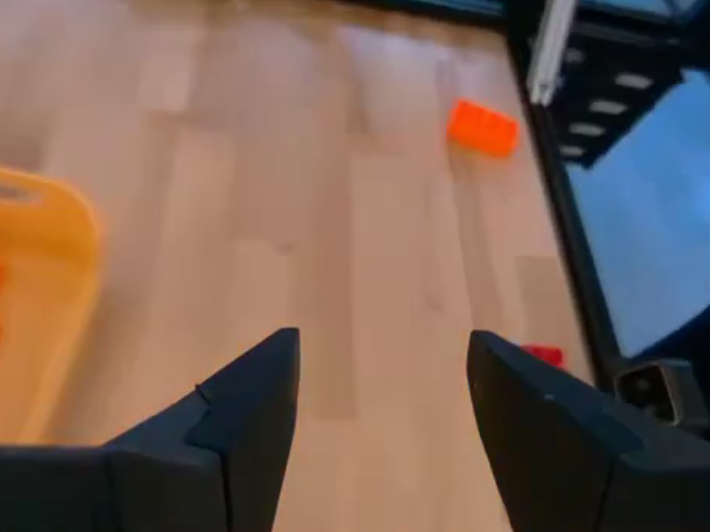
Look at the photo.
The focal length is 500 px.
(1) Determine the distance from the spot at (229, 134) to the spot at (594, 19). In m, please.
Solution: 0.488 meters.
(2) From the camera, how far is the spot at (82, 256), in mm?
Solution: 323 millimeters.
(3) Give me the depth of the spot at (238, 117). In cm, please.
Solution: 41.8 centimeters.
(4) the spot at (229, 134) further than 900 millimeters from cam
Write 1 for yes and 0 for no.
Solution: 0
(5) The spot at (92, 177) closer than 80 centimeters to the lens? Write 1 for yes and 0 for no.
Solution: 1
